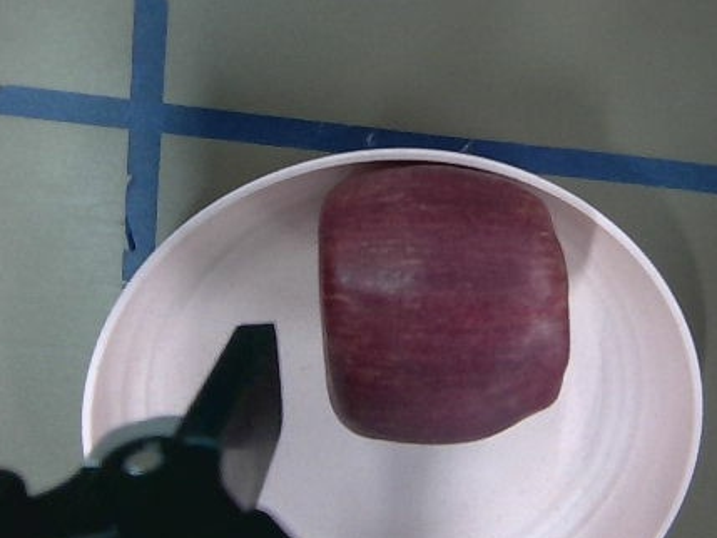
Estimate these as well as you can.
How far does the TCP still need to travel forward to reach the level of the plate at [584, 480] (inches)? Answer in JSON. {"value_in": 4}
Does the apple at [443, 271] lie on the left-hand or right-hand side of the gripper? Answer in JSON. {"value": "left"}
Is the gripper going to be short of the apple at [443, 271] even after moving 1.6 in in the direction it points? Answer in JSON. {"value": false}
Q: Based on the wrist camera image, which vertical direction must the end effector shift to point directly at the plate at [584, 480]? Answer in JSON. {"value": "down"}
The gripper must shift which way to line up with the plate at [584, 480], left or right? Answer in JSON. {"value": "right"}
